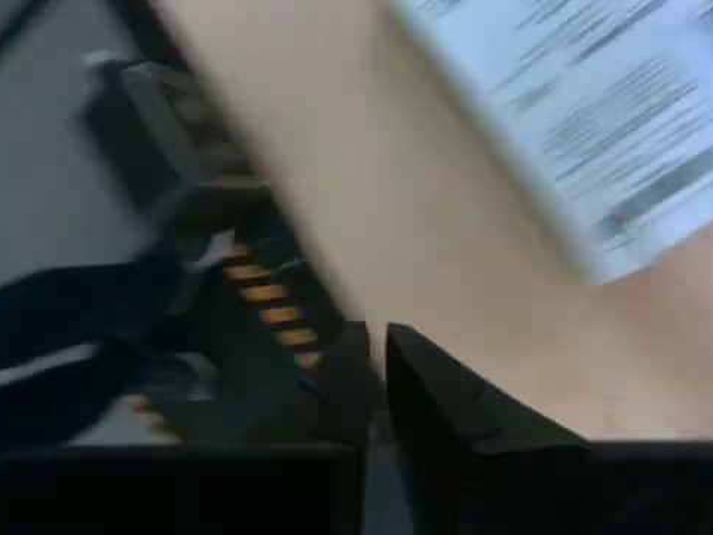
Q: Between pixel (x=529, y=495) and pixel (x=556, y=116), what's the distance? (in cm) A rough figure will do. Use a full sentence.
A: Measured in 3D, the distance from pixel (x=529, y=495) to pixel (x=556, y=116) is 11 cm.
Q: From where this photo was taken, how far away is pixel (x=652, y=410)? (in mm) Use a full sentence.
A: Pixel (x=652, y=410) lies at roughly 146 mm from the camera.
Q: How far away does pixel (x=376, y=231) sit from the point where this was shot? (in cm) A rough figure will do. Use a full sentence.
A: Pixel (x=376, y=231) lies at roughly 16 cm from the camera.
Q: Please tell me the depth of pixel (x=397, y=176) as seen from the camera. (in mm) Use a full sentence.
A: Pixel (x=397, y=176) has a depth from the camera of 160 mm.
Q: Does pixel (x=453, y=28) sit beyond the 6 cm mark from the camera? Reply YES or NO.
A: YES
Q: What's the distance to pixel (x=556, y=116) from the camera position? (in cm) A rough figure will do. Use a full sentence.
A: Looking through the camera, pixel (x=556, y=116) is about 13 cm away.
